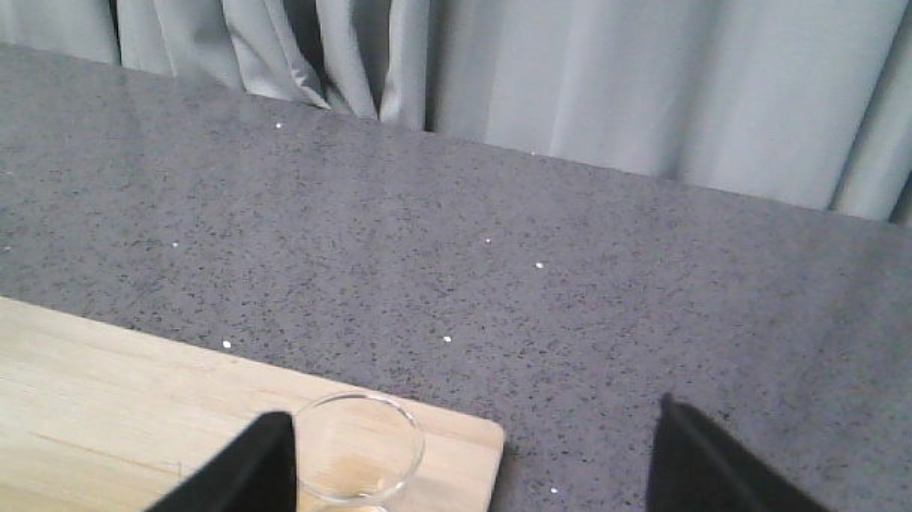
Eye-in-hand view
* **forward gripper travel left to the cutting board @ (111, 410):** 19.0 centimeters.
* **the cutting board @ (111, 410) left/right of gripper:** Left.
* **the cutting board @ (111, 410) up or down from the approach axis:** Down.
